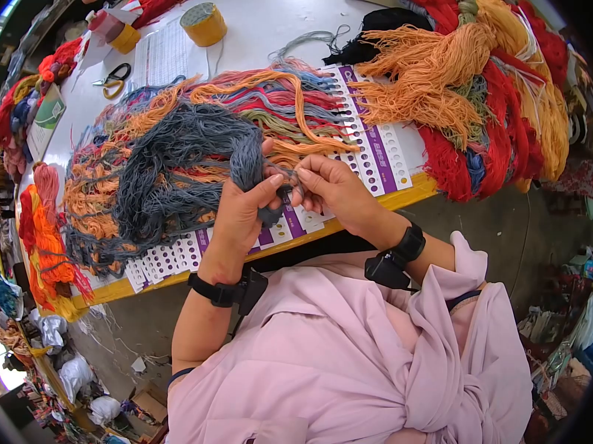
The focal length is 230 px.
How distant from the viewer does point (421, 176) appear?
0.35 meters

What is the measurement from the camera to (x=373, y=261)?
0.29m

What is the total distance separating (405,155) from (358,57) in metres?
0.20

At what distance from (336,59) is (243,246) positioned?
0.37 metres

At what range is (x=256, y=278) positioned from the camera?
1.095 feet

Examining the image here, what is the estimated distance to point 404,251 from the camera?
0.28 metres

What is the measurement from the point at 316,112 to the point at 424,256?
10.79 inches

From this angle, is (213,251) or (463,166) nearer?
(213,251)

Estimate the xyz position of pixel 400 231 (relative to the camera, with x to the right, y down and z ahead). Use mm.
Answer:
(134, 12, 272)

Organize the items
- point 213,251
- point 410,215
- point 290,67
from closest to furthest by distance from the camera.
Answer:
point 213,251
point 290,67
point 410,215

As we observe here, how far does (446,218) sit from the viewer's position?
96.6 centimetres

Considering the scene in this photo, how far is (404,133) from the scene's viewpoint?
1.131ft

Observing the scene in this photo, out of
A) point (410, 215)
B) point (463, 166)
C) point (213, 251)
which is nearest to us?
point (213, 251)

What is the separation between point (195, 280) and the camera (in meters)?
0.29

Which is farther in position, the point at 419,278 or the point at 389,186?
the point at 389,186

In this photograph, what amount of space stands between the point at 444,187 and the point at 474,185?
7.0 centimetres

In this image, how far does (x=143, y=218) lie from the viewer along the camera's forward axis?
1.196 ft

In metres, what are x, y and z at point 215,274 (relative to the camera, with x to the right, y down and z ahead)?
(-0.107, 0.069, 0.283)

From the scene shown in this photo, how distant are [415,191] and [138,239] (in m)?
0.53

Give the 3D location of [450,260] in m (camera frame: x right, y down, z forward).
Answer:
(0.220, 0.054, 0.267)

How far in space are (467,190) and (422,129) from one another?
0.442 feet

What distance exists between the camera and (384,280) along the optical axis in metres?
0.28

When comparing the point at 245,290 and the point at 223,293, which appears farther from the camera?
the point at 245,290
